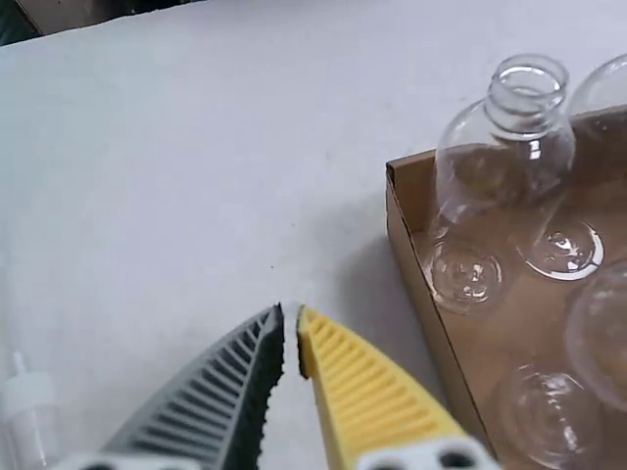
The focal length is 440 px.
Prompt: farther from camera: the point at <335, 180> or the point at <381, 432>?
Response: point at <335, 180>

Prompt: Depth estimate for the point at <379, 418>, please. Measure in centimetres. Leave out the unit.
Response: 8.8

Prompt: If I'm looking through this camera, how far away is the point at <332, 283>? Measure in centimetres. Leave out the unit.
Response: 22.0

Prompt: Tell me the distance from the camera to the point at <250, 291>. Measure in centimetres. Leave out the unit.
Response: 23.0

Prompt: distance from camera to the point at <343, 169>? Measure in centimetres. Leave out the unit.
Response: 25.6

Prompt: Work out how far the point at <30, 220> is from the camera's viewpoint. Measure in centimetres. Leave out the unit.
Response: 27.9

